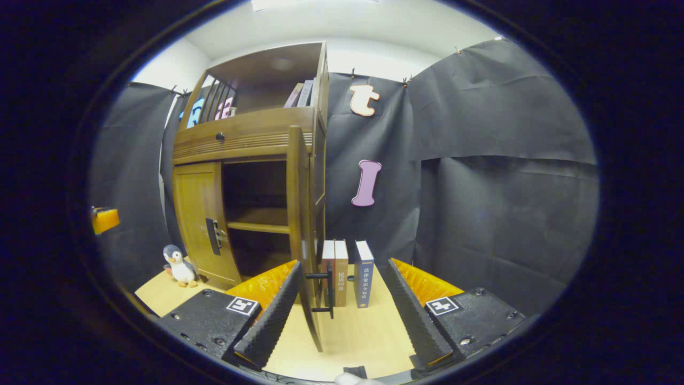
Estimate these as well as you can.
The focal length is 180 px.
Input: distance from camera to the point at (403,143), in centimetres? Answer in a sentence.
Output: In camera coordinates, the point at (403,143) has a depth of 99.9 cm.
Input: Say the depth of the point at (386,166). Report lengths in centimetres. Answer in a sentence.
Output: The point at (386,166) appears at a camera distance of 99.7 cm.
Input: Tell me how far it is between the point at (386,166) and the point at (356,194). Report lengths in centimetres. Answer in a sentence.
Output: The actual distance between the point at (386,166) and the point at (356,194) is close to 27.0 cm.
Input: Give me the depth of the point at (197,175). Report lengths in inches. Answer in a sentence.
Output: From the lens, the point at (197,175) is about 15.8 in away.
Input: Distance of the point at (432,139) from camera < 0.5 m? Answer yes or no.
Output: No
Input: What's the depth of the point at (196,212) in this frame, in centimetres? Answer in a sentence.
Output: Along the camera's viewing axis, the point at (196,212) is 42.1 cm out.
